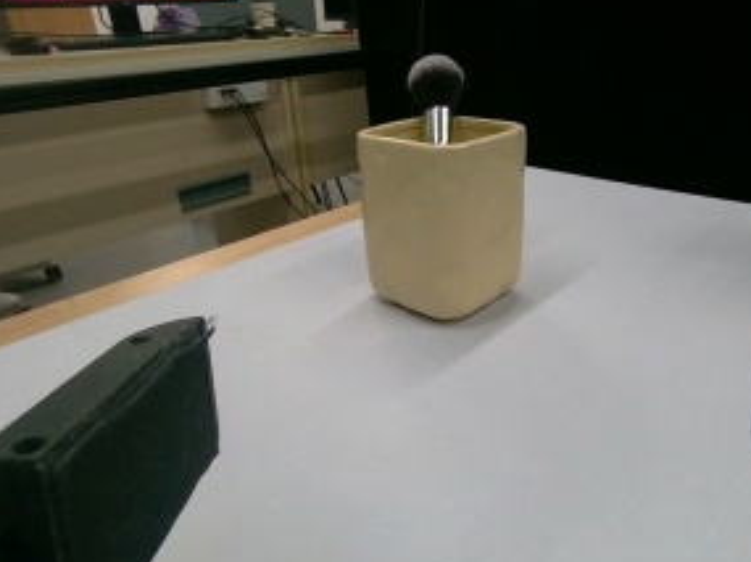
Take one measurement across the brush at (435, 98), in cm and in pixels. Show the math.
Real size: about 2.9 cm
Edge pixels: (412, 98), (457, 98)
Size in pixels = 457 - 412 = 45 px
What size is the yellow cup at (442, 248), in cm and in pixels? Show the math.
Real size: about 10.3 cm
Edge pixels: (442, 146), (442, 317)
Size in pixels = 317 - 146 = 171 px
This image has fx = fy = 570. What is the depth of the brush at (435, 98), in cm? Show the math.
Depth = focal length * real size / size in pixels = 570 * 2.9 / 45 = 36.7 cm
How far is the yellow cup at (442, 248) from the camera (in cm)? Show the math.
Depth = focal length * real size / size in pixels = 570 * 10.3 / 171 = 34.3 cm
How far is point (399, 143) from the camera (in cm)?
31.7
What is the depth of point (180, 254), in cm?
211.3
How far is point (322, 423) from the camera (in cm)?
27.7
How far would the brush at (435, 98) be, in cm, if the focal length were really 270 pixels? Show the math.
Depth = focal length * real size / size in pixels = 270 * 2.9 / 45 = 17.4 cm
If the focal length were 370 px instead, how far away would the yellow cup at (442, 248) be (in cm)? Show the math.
Depth = focal length * real size / size in pixels = 370 * 10.3 / 171 = 22.3 cm
